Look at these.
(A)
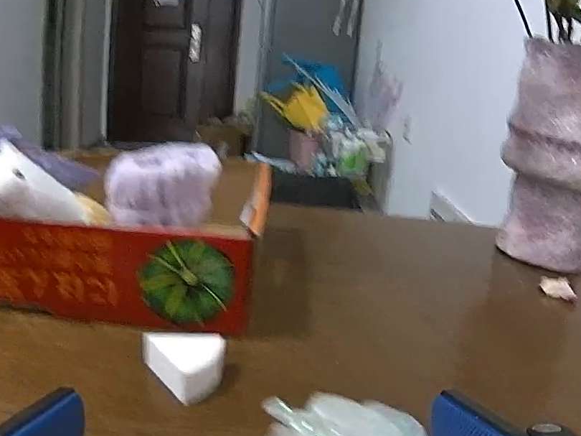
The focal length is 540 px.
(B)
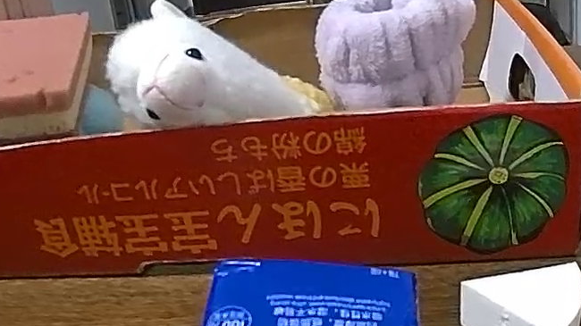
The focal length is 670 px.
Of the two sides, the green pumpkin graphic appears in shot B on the right.
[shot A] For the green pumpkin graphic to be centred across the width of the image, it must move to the right.
